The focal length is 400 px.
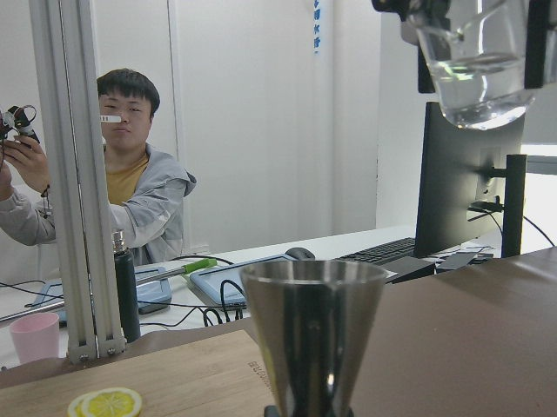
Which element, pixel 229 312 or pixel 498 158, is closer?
pixel 229 312

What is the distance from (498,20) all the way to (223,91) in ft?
7.979

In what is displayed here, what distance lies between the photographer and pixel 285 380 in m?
0.122

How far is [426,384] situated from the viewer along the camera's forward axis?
1.544 ft

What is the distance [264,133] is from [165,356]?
2.288 m

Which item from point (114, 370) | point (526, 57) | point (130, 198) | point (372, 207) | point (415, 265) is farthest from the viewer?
point (372, 207)

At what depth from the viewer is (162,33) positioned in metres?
2.305

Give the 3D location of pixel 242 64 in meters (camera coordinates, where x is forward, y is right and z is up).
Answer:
(2.549, -0.231, 0.922)

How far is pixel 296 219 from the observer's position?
2905 millimetres

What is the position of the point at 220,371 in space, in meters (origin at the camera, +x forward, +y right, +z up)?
(0.476, -0.069, -0.189)

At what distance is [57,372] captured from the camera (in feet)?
1.630

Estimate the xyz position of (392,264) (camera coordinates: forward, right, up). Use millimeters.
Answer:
(1017, 286, -135)

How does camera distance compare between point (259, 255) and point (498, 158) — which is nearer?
point (498, 158)

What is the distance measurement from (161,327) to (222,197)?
6.005 feet

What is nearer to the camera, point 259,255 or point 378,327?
point 378,327

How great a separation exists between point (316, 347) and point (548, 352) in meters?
0.562

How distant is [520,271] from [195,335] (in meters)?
0.666

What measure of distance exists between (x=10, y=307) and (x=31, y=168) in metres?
0.345

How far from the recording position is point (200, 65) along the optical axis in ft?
7.984

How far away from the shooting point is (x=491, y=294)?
2.359 feet

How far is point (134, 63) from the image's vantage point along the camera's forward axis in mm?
2266

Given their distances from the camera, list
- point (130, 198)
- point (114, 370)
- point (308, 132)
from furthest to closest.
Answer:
point (308, 132) → point (130, 198) → point (114, 370)

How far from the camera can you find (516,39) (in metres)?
0.220
